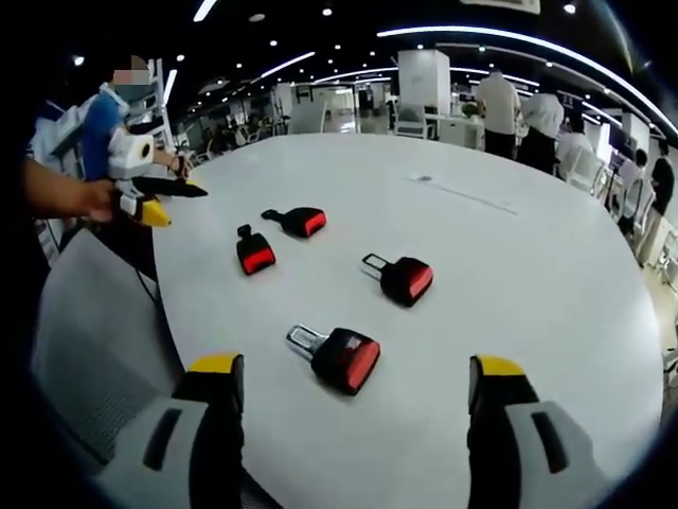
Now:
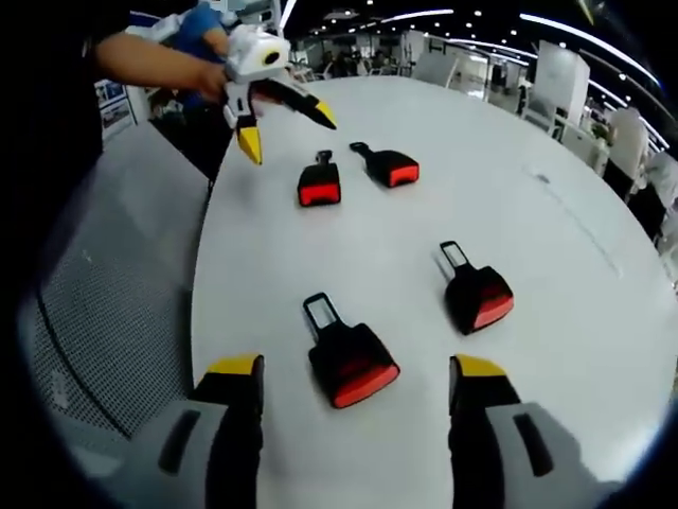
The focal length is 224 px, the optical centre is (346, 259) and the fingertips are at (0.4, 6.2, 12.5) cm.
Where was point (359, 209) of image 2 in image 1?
[292, 261]
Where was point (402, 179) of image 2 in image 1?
[314, 227]
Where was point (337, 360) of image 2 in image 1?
[333, 357]
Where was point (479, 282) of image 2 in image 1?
[401, 269]
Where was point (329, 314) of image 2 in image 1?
[309, 335]
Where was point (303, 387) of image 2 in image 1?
[317, 393]
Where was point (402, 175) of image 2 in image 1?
[313, 224]
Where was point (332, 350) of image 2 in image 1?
[324, 350]
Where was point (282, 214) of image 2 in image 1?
[234, 285]
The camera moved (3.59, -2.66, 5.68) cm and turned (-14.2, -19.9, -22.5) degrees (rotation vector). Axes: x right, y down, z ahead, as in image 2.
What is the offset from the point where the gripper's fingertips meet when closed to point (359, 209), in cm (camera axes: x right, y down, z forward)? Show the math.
Same point in image 1: (292, 261)
Lens distortion: too large to triangulate
Estimated depth ≈ 25.6 cm
Right of the camera = (x - centre x) · depth / focal length = (359 - 346) · 25.6 / 224 = 1.5 cm
Down from the camera = (y - centre y) · depth / focal length = (209 - 259) · 25.6 / 224 = -5.7 cm
From the fingertips = (right, down, depth) - fingertips = (1.5, -5.7, 25.6) - (0.4, 6.2, 12.5) = (1.1, -11.9, 13.1) cm
Is that point where the fingertips would close? no
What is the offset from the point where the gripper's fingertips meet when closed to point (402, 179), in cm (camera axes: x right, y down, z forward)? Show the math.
Same point in image 1: (314, 227)
Lens distortion: too large to triangulate
Estimated depth ≈ 26.8 cm
Right of the camera ≈ 7.1 cm
Down from the camera ≈ -10.2 cm
From the fingertips = (right, down, depth) - fingertips = (7.1, -10.2, 26.8) - (0.4, 6.2, 12.5) = (6.7, -16.4, 14.3) cm
Is that point where the fingertips would close? no
